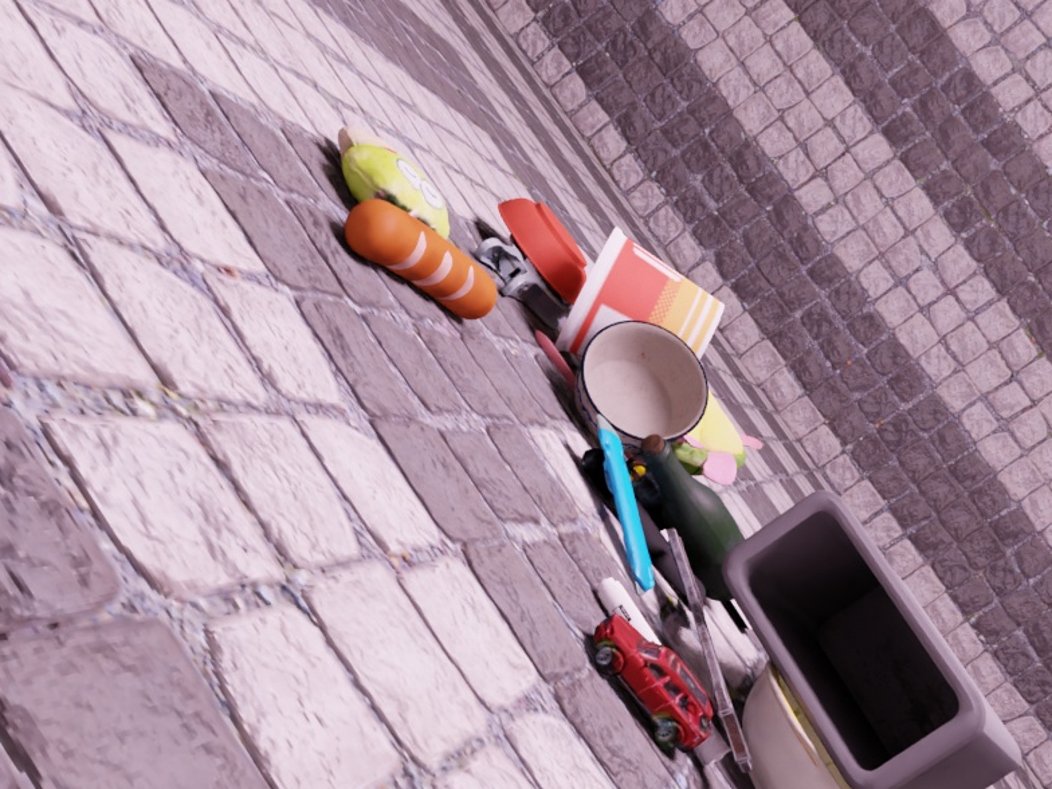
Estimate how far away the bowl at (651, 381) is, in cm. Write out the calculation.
Edge pixels: (577, 381), (707, 381)
Actual size across the line of sight: about 11.2 cm
Size in pixels = 707 - 577 = 130 px
Focal length: about 1230 px
Distance from the camera = focal length * actual size / size in pixels = 1230 * 11.2 / 130 = 106.0 cm
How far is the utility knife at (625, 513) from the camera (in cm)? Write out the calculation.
Edge pixels: (602, 416), (647, 590)
Actual size across the line of sight: about 13.4 cm
Size in pixels = sqrt((647 - 602)^2 + (590 - 416)^2) = 180 px
Distance from the camera = focal length * actual size / size in pixels = 1230 * 13.4 / 180 = 91.6 cm
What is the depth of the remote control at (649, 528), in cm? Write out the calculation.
Edge pixels: (586, 450), (686, 600)
Actual size across the line of sight: about 14.2 cm
Size in pixels = sqrt((686 - 586)^2 + (600 - 450)^2) = 180 px
Distance from the camera = focal length * actual size / size in pixels = 1230 * 14.2 / 180 = 97.0 cm
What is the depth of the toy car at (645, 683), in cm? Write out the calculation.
Edge pixels: (604, 619), (704, 743)
Actual size across the line of sight: about 9.2 cm
Size in pixels = sqrt((704 - 604)^2 + (743 - 619)^2) = 159 px
Distance from the camera = focal length * actual size / size in pixels = 1230 * 9.2 / 159 = 71.2 cm
